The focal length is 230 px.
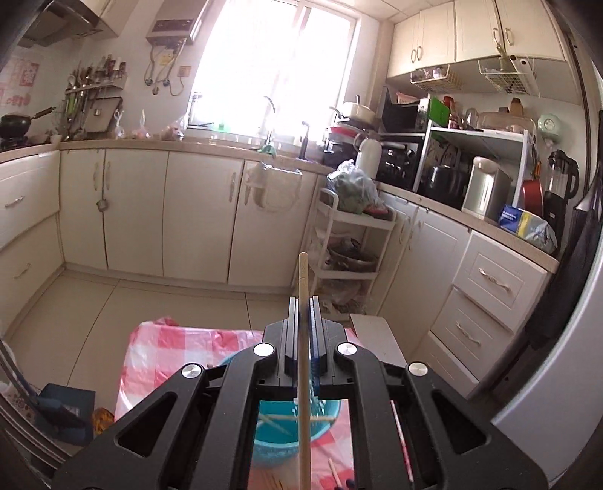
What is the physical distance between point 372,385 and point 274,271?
3.990 feet

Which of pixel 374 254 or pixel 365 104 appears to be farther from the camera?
pixel 365 104

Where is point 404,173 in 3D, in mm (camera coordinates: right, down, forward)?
(616, -422, 1226)

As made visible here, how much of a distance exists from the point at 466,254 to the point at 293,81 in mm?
1560

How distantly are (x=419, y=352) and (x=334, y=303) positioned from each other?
0.509 m

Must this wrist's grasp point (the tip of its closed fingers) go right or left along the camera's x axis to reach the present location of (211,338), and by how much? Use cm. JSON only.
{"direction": "left", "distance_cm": 17.8}

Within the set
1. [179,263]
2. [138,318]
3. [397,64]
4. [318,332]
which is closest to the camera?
[318,332]

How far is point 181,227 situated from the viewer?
40.31 inches

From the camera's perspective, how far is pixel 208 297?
1.166m

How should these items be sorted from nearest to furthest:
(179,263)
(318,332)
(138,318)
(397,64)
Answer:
(318,332) → (138,318) → (179,263) → (397,64)

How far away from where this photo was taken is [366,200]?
37.72 inches

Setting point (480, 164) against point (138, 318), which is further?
point (138, 318)

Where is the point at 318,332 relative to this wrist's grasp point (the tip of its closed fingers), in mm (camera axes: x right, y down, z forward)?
(8, 0, -43)

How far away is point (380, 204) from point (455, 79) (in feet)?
3.311

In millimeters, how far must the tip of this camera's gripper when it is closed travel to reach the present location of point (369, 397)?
81

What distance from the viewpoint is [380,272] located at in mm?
1155

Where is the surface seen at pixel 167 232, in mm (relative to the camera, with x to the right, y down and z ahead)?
(-651, -63, 1014)

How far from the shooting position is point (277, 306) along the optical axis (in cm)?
125.4

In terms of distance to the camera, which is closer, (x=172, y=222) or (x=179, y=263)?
(x=172, y=222)

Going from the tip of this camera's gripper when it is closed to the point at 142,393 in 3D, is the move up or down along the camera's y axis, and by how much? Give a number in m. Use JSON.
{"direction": "down", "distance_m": 0.201}

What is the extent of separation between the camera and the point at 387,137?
138.3 cm

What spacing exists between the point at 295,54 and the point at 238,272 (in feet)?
5.267

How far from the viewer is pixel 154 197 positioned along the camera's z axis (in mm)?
929

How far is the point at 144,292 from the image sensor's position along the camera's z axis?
3.365 feet

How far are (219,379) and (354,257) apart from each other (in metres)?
1.054

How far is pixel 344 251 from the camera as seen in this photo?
1.110 metres

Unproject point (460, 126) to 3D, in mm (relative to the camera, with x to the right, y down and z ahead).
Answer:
(903, -664, 945)
